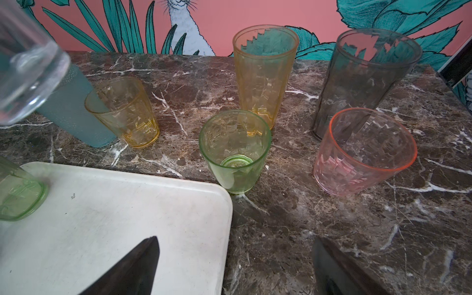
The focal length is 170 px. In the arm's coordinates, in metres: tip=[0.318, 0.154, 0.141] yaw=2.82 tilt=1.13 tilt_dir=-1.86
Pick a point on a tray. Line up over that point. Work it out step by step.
Tray: at (104, 209)
Going straight down, the gripper lands at: (241, 269)
Gap right in the picture ≈ -0.200 m
Gap up in the picture ≈ 0.072 m
Picture right, in the arm's axes = (cos(yaw), sin(yaw)) = (cos(2.82), sin(2.82)) = (-0.949, 0.316)
Picture up, in the arm's axes = (-sin(yaw), cos(yaw)) = (-0.316, -0.949)
Move = gap right * picture right + gap up * picture up = -0.200 * (-0.949, 0.316) + 0.072 * (-0.316, -0.949) = (0.167, -0.132) m
Goal = tip + move = (0.318, 0.154) + (0.167, -0.132) = (0.485, 0.022) m
Distance to move = sqrt(0.167^2 + (-0.132)^2) = 0.213 m
Already lined up (within 0.02 m)? 0.213 >= 0.02, so no
